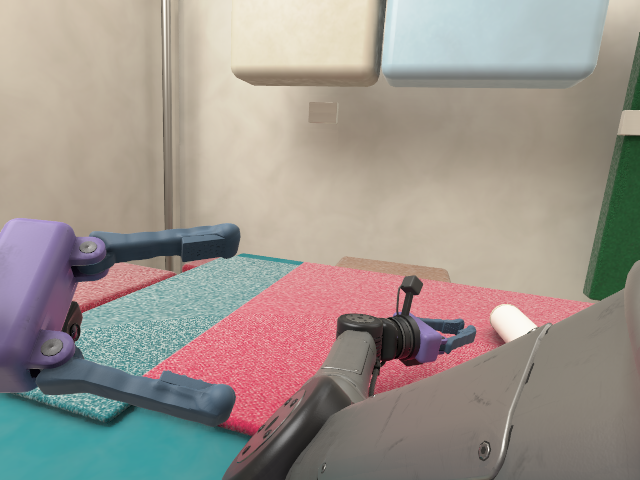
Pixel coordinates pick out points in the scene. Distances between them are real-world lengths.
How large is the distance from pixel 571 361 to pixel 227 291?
100.7cm

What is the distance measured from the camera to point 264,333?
78.3cm

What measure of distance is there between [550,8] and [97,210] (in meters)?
2.588

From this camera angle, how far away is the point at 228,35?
2727 mm

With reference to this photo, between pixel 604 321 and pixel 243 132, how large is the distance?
9.638 feet

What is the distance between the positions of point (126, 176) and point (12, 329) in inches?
104.76

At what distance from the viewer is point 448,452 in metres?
0.094

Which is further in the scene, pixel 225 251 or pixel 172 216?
pixel 172 216

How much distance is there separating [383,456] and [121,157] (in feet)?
9.058

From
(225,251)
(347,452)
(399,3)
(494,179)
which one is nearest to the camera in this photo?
(347,452)

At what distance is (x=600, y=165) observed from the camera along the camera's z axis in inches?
87.06

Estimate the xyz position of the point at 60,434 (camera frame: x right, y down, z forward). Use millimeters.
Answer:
(-348, 261, 500)

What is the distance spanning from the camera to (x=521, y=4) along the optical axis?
1548mm

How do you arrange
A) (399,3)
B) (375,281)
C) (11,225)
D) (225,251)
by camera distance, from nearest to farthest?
(11,225), (225,251), (375,281), (399,3)

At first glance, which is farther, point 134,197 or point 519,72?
point 134,197

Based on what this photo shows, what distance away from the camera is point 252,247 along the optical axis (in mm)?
2972

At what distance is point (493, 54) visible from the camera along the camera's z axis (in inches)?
63.28

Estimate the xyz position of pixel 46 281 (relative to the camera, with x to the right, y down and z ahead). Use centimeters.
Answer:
(-14.4, 2.2, 19.6)

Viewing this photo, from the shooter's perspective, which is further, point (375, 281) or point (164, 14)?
point (164, 14)

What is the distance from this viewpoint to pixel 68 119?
2077 mm

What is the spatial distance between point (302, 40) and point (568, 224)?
1.917m

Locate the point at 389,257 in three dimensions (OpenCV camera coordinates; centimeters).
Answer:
(49.9, 12.6, 266.9)

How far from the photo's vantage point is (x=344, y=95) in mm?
2564
